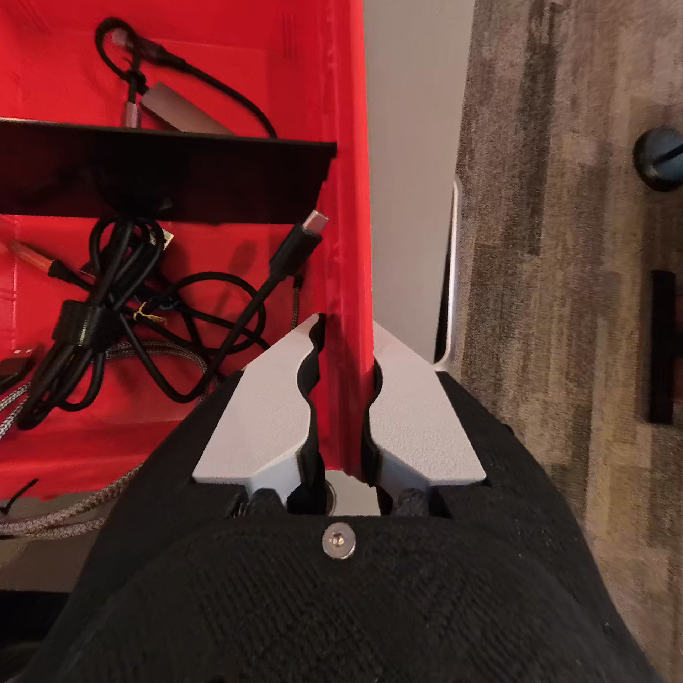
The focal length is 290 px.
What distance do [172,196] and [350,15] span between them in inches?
4.55

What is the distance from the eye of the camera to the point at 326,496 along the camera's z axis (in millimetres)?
196

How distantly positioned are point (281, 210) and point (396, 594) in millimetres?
183

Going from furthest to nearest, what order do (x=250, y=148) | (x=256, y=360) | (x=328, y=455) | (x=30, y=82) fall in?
1. (x=30, y=82)
2. (x=328, y=455)
3. (x=250, y=148)
4. (x=256, y=360)

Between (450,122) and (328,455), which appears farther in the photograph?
(450,122)

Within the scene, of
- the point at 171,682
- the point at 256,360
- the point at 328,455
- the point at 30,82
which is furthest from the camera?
the point at 30,82

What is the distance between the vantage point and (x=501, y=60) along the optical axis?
1.05 meters

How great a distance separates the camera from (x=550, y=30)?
1087 millimetres

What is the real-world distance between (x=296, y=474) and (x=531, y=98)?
5.019 ft

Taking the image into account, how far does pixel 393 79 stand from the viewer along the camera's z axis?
22.4cm

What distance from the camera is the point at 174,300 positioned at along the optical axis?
0.18 m

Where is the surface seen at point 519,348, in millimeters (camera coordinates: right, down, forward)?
(611, 23, 984)

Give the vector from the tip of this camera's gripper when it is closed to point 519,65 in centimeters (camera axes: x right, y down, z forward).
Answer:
(65.6, -100.3, 90.4)

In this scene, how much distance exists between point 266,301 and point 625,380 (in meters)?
1.37

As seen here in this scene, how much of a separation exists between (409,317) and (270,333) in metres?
0.10

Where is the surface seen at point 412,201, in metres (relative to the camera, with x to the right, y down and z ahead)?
(0.055, -0.107, 0.220)

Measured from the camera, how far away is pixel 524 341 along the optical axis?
0.99 m

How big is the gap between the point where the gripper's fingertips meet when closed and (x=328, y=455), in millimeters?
72

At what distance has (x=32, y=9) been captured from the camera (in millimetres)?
174

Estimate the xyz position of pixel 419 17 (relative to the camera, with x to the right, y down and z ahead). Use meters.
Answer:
(0.062, -0.260, 0.230)

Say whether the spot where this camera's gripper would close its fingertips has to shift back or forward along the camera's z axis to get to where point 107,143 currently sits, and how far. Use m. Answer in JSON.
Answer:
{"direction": "back", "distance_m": 0.036}

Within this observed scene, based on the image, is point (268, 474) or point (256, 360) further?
point (256, 360)

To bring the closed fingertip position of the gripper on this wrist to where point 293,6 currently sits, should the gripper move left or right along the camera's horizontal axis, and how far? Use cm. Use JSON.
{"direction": "left", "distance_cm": 3.0}

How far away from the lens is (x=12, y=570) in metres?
0.17

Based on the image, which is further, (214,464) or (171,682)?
(214,464)

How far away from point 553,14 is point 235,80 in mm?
1646

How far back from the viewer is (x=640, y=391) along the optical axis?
1039 millimetres
